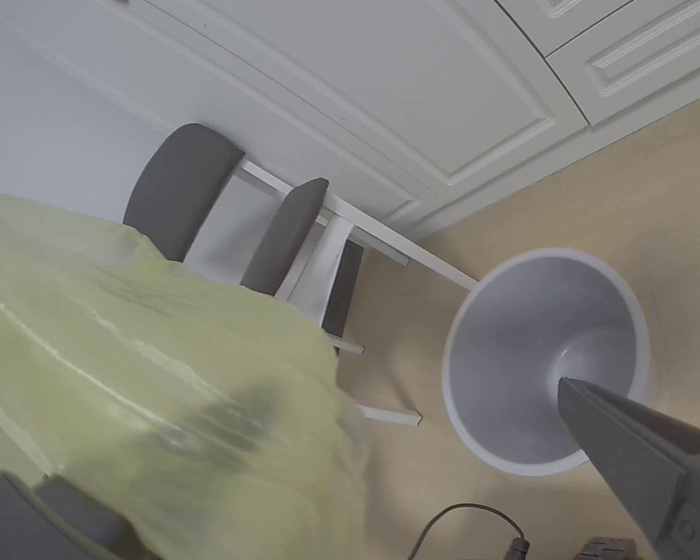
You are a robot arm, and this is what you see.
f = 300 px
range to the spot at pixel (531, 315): 36.6 centimeters
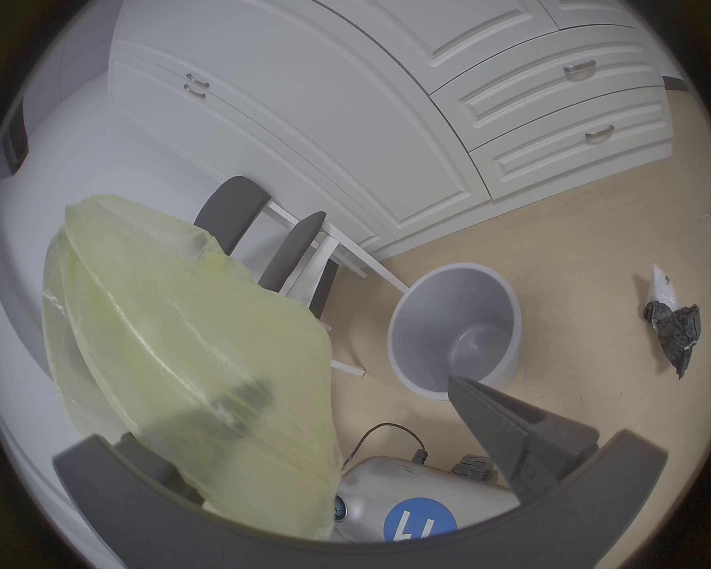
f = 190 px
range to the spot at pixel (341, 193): 65.2 centimeters
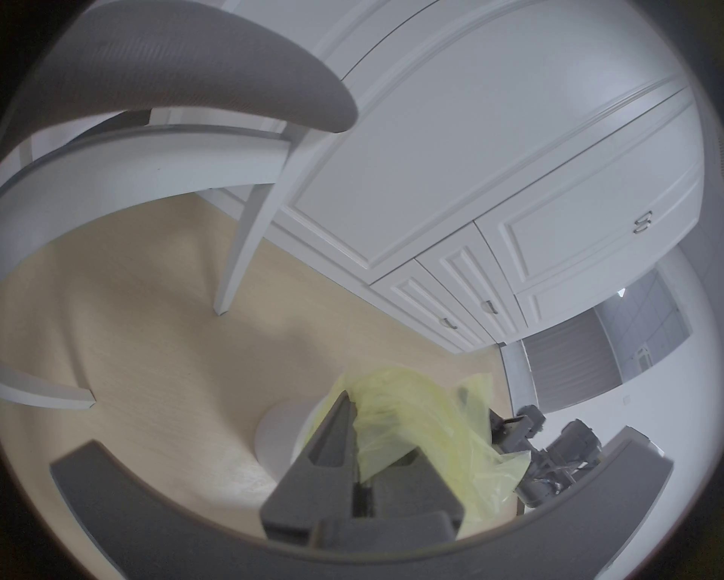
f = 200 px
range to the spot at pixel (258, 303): 44.0 centimeters
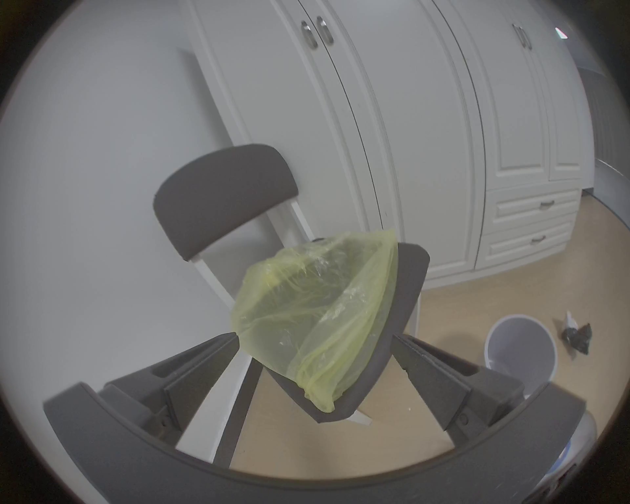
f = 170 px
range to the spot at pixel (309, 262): 38.0 centimeters
